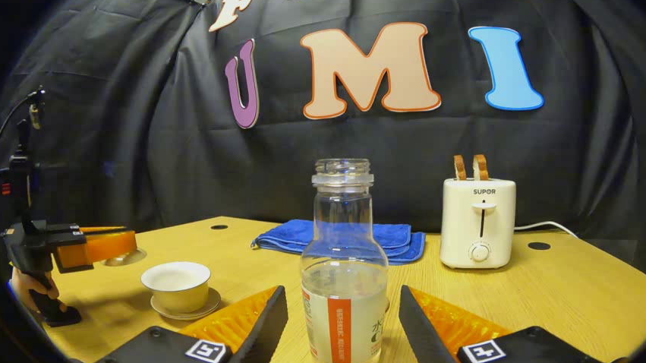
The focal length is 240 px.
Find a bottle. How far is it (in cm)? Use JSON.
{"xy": [343, 257], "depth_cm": 13.0}
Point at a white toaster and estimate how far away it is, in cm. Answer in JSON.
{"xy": [478, 199], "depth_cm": 31.8}
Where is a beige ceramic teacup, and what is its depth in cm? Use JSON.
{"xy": [178, 279], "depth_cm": 20.8}
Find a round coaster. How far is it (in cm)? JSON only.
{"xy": [212, 303], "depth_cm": 21.6}
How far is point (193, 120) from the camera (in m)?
0.785
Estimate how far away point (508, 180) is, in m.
0.479
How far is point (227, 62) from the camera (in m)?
0.697
